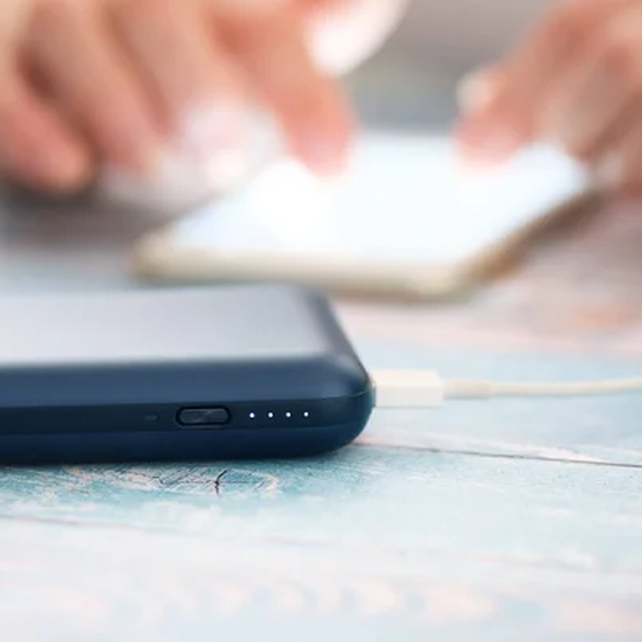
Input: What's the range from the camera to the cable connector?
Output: 311 millimetres.
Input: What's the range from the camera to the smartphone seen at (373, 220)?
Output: 412 millimetres.
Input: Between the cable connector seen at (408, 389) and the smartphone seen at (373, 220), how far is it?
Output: 106 millimetres.
